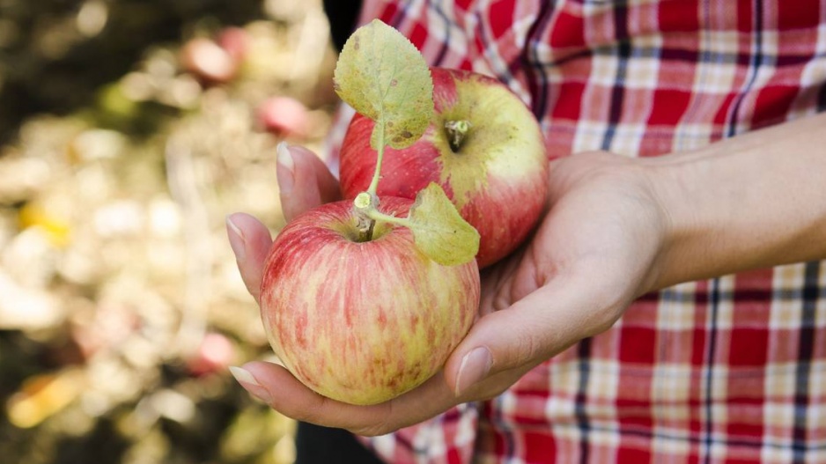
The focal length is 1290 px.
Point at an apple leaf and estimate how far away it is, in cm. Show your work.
Location: (386, 84)
Edge pixels: (360, 27), (412, 143)
Span in pixels = sqrt((412 - 360)^2 + (143 - 27)^2) = 127 px
Physical span: about 4.2 cm
Distance from the camera = focal length * physical span / span in pixels = 1290 * 4.2 / 127 = 42.7 cm
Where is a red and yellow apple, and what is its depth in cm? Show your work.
Location: (363, 304)
Edge pixels: (264, 268), (460, 339)
Span in pixels = sqrt((460 - 264)^2 + (339 - 268)^2) = 208 px
Physical span: about 6.8 cm
Distance from the camera = focal length * physical span / span in pixels = 1290 * 6.8 / 208 = 42.2 cm
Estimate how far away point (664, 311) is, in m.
0.51
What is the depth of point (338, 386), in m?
0.43
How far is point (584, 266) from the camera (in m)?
0.45
